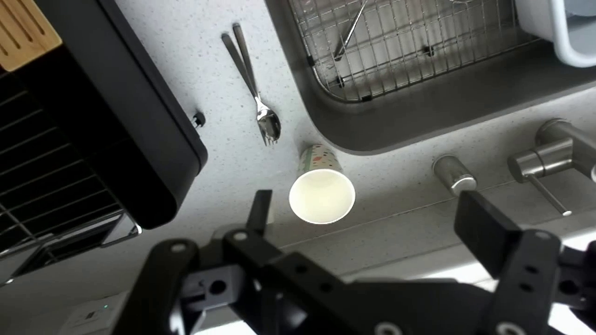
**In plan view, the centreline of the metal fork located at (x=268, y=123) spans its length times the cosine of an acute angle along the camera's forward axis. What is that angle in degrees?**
23°.

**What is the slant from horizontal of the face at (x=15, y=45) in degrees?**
3°.

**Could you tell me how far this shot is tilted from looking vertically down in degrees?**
28°.

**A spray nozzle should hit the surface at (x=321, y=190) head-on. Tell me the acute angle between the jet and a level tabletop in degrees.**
85°.

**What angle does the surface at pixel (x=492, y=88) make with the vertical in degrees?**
0°.

